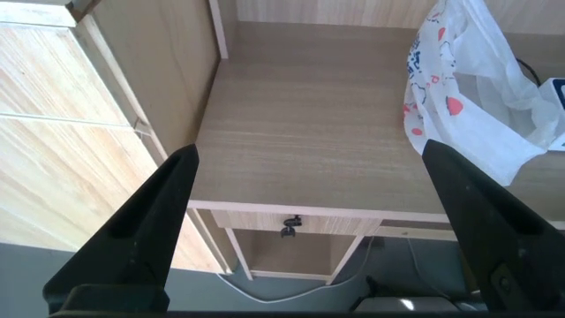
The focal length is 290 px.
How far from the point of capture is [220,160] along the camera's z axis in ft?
1.469

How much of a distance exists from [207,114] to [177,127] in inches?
2.74

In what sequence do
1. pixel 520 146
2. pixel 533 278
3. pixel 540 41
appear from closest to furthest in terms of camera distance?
pixel 533 278, pixel 520 146, pixel 540 41

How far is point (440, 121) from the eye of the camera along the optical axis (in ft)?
1.396

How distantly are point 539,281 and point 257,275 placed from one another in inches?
38.63

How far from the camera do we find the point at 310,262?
3.049 ft

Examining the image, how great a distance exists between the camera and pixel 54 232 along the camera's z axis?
0.765 metres

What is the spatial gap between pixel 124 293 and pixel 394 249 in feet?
3.684

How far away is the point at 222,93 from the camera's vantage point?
1.733 feet

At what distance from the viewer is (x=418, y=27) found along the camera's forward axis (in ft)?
2.135

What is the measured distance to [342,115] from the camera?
50.5 cm

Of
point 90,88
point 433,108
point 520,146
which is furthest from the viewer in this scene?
point 433,108

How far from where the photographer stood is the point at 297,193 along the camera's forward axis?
418 mm

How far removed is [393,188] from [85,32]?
0.403 metres

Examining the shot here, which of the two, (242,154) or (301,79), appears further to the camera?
(301,79)

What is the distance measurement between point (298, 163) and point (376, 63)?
29.5 centimetres

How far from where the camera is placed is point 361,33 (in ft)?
2.117

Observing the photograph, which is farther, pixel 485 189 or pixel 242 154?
pixel 242 154

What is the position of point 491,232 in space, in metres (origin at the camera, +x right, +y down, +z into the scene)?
(0.062, 0.020, 0.087)

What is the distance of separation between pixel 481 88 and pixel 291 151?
38.2 centimetres

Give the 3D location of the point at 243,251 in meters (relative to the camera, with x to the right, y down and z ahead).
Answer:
(-0.097, 0.217, 0.739)

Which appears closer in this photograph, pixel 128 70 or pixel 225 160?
pixel 128 70

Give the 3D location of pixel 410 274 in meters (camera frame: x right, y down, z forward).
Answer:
(0.443, 0.378, 1.014)
